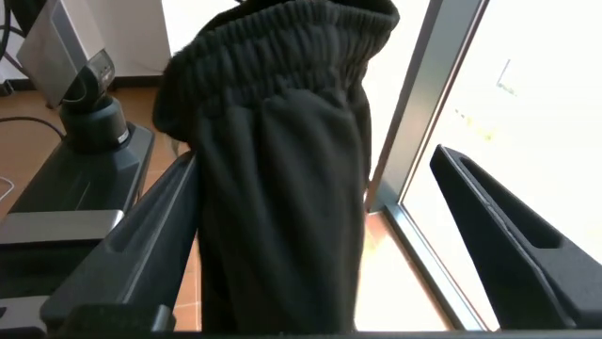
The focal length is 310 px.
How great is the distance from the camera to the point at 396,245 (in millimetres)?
1396

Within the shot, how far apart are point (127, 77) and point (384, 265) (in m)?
2.199

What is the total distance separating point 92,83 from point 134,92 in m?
2.087

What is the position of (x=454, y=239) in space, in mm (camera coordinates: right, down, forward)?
(663, 290, 1284)

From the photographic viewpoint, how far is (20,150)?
164.0cm

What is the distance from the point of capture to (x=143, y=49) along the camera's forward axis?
7.190ft

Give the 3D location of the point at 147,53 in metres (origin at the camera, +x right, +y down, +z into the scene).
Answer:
(-1.123, -0.873, 2.216)

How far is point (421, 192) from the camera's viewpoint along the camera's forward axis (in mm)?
1454

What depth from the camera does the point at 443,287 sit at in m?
1.216

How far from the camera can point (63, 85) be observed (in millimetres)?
400

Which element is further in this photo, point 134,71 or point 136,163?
point 134,71

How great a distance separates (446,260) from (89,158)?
135.1 cm

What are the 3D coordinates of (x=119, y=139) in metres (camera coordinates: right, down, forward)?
(-0.295, -0.052, 0.495)

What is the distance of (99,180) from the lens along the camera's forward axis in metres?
0.449

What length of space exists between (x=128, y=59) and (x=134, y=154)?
2123mm

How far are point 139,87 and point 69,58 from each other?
2176 mm

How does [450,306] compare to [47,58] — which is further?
[450,306]

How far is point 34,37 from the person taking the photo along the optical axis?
365 mm

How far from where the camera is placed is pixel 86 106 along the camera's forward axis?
0.439m

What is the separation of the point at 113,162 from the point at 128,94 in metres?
2.053

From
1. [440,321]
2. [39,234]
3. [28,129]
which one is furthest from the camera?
[28,129]

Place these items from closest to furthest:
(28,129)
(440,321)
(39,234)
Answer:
1. (39,234)
2. (440,321)
3. (28,129)

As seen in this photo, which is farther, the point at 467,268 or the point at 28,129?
the point at 28,129
